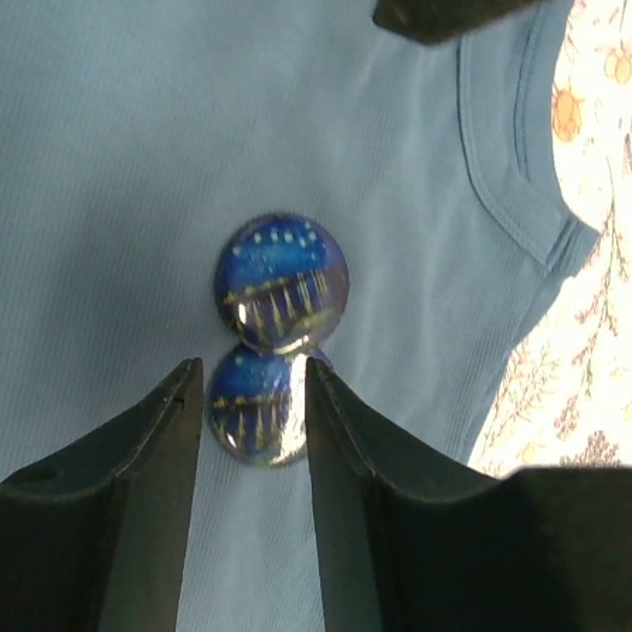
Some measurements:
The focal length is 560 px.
- What direction should the gripper shift laterally to get closer to the cloth seen at 44,135?
- Left
- Which side is the small blue disc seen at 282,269 on compared to the cloth seen at 44,135 in the image, right or left?
- Right
- The small blue disc is the goal: which vertical direction on screen gets the cloth seen at 44,135 there?
- Down
